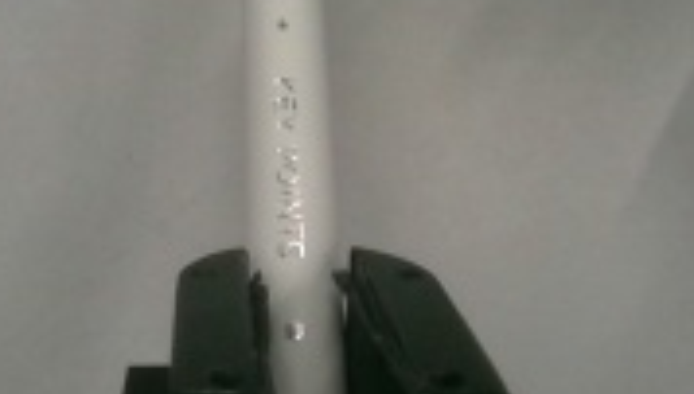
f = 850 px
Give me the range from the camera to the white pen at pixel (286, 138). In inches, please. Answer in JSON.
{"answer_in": 3.8}
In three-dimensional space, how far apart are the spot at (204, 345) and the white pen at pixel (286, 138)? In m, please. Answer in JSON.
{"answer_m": 0.027}
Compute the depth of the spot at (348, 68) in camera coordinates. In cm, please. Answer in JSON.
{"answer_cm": 18.8}
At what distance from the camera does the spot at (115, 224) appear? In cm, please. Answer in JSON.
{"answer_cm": 16.4}
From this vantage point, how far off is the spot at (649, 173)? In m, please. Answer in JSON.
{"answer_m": 0.188}
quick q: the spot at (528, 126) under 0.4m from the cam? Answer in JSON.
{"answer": true}
